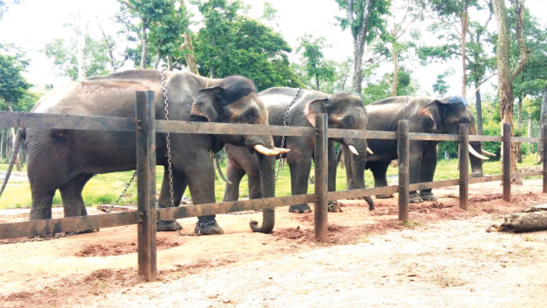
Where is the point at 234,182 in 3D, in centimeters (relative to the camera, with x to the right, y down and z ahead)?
(-75, 54, 982)

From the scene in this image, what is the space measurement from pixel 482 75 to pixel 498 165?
445 inches

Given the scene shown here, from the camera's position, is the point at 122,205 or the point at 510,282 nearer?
the point at 510,282

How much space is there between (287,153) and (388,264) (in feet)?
15.7

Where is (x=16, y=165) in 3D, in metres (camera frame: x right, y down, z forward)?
(-16.90, 0.77, 33.62)

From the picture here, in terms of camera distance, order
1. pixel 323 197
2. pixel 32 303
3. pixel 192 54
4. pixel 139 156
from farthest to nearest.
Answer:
pixel 192 54, pixel 323 197, pixel 139 156, pixel 32 303

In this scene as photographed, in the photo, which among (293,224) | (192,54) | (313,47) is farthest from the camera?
(313,47)

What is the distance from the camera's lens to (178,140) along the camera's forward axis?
6.82 metres

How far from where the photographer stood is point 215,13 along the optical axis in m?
23.3

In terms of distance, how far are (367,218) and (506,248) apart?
10.2 ft

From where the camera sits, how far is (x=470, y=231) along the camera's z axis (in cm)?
725

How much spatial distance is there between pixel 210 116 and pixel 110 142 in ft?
4.55

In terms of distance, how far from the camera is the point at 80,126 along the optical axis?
416cm

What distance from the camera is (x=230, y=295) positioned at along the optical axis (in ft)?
13.4

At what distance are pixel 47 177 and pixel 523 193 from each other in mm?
11166

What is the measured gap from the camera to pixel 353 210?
10133 millimetres

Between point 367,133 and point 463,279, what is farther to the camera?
point 367,133

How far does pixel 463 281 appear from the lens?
173 inches

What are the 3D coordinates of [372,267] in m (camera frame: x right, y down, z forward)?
(0.97, 1.11, 5.01)

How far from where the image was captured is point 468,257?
17.7 feet

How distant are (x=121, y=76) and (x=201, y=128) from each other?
2959mm

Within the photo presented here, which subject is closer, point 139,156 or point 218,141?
point 139,156

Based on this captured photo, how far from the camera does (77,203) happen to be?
759 cm
